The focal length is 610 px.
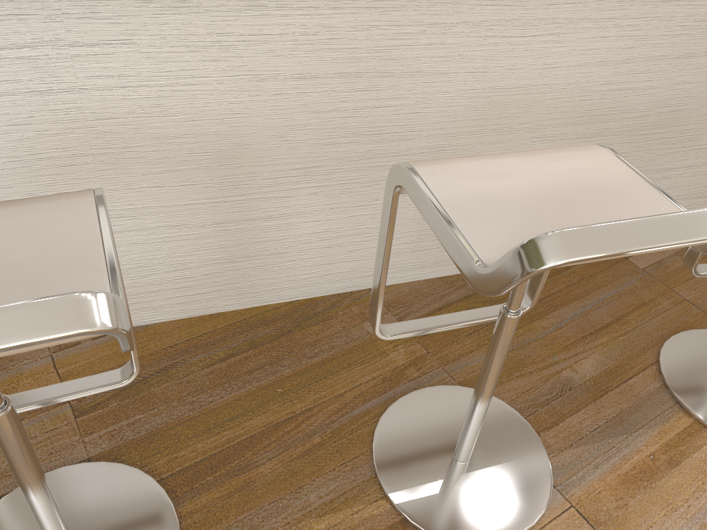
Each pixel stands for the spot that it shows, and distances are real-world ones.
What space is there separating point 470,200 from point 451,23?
0.65m

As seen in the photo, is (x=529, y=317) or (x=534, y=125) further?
(x=529, y=317)

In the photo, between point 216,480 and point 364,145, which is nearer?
point 216,480

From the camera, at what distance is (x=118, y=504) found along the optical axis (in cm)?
127

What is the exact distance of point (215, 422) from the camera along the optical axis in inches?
57.4

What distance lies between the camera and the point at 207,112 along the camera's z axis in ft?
4.43

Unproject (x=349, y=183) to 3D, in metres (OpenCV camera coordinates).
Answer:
(-0.01, -0.21, 1.59)

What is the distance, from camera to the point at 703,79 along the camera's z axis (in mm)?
1752

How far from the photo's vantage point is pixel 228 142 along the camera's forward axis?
1.41 meters

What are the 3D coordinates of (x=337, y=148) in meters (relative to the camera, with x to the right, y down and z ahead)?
(-0.04, -0.29, 1.52)

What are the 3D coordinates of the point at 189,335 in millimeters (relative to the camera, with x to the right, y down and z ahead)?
(-446, 192, 1664)

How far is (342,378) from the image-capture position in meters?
1.59

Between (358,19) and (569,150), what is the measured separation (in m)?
0.55

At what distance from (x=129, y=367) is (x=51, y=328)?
2.22 feet

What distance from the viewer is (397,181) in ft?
3.40

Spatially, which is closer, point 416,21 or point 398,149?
point 416,21

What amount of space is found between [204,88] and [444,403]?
0.94m

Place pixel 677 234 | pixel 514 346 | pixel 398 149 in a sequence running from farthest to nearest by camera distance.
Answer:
pixel 514 346 > pixel 398 149 > pixel 677 234

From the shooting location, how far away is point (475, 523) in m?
1.30

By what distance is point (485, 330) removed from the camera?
177 cm

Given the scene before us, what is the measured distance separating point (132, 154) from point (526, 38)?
3.17 feet

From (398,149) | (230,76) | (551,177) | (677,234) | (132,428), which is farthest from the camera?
(398,149)

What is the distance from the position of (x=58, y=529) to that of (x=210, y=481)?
0.33 metres
